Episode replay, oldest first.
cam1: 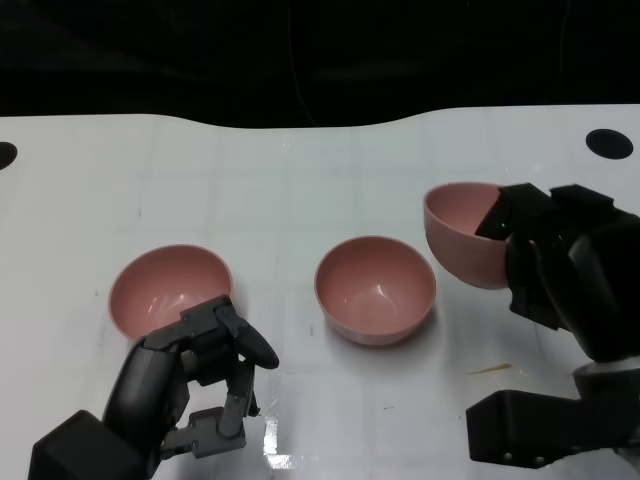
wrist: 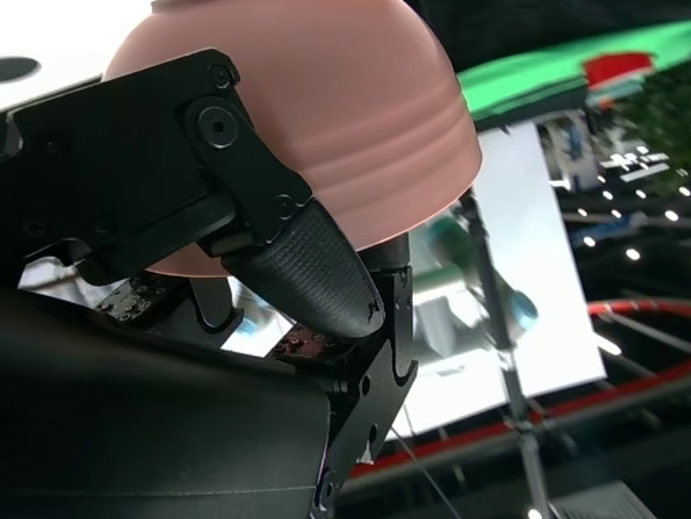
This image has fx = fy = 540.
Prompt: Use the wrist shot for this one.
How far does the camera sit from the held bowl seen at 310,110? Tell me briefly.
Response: Estimated at 128 millimetres.

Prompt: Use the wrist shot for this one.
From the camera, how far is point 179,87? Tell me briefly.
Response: 82 millimetres or so.

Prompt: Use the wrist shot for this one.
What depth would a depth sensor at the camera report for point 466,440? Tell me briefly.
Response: About 3679 millimetres from the camera.

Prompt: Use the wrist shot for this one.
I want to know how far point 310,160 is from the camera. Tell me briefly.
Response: 127 millimetres from the camera.

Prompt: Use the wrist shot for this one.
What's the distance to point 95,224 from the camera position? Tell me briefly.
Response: About 76 millimetres from the camera.

